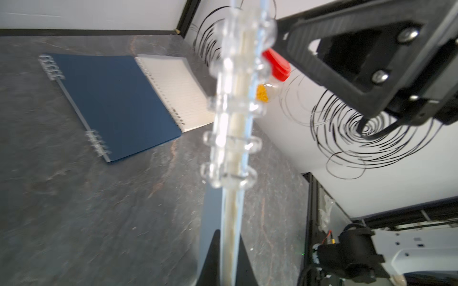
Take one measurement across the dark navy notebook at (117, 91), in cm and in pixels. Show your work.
Real size ≈ 16.1 cm
Opposite edges: (78, 116), (144, 74)
Apparent size = √((144 - 78)² + (116 - 74)²) = 78 px
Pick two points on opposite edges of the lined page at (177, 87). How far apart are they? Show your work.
Real size ≈ 21.2 cm
Opposite edges: (158, 55), (200, 126)
Apparent size = √((200 - 158)² + (126 - 55)²) = 82 px
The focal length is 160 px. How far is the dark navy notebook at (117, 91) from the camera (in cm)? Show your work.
Depth = focal length · real size / apparent size = 160 · 16.1 / 78 = 33.0 cm
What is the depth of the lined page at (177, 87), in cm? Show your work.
Depth = focal length · real size / apparent size = 160 · 21.2 / 82 = 41.4 cm
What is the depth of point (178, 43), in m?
0.534
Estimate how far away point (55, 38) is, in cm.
29.6
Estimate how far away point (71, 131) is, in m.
0.243
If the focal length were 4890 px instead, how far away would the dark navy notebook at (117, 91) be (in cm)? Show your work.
Depth = focal length · real size / apparent size = 4890 · 16.1 / 78 = 1009.3 cm
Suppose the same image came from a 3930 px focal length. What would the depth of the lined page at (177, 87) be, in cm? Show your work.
Depth = focal length · real size / apparent size = 3930 · 21.2 / 82 = 1016.0 cm
